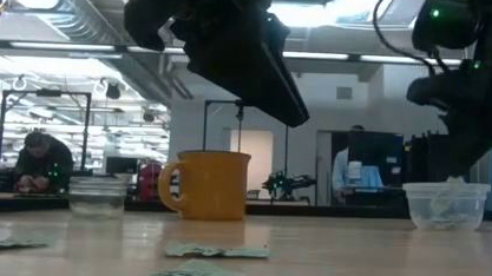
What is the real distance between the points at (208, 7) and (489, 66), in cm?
36.4
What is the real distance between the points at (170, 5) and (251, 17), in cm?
5.5
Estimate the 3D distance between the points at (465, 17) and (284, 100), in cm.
32.8
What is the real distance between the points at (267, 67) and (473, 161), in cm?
34.1
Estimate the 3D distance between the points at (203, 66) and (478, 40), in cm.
37.8
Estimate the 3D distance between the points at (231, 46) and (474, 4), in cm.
36.3
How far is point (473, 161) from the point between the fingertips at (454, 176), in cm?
2.9
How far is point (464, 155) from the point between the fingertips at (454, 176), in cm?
3.4
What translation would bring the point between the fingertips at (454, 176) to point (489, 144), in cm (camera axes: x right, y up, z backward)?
3.1, 4.0, 2.2
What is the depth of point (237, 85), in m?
0.255
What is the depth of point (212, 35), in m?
0.235
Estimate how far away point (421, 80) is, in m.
0.448
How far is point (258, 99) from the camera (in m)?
0.259
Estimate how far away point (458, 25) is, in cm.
46.8
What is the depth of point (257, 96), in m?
0.258
